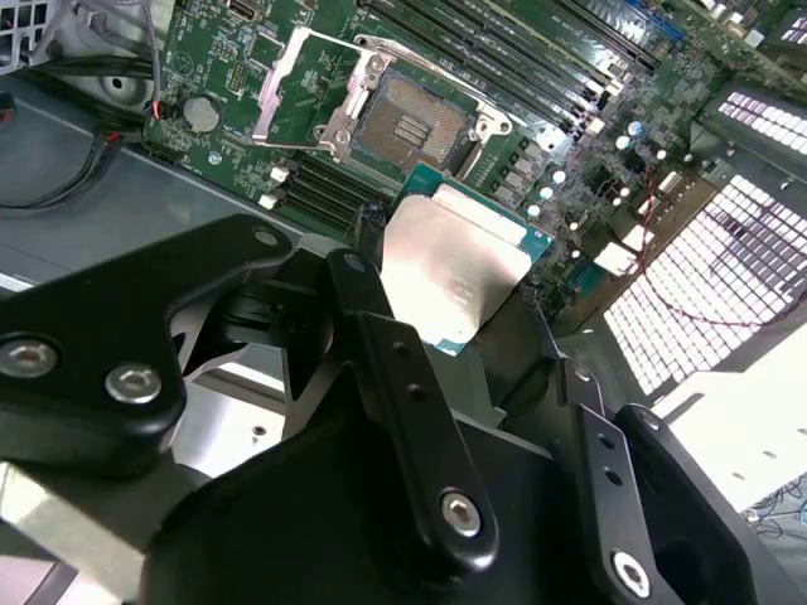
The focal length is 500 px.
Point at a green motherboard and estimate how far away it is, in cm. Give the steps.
Pixel: (307, 106)
Edges: (162, 157), (690, 157)
Apparent size = 690 - 162 = 528 px
True size: about 32.0 cm
Distance = focal length * true size / apparent size = 500 * 32.0 / 528 = 30.3 cm
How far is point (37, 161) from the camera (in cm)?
25.5
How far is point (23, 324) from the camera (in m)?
0.062
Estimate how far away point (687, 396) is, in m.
0.236
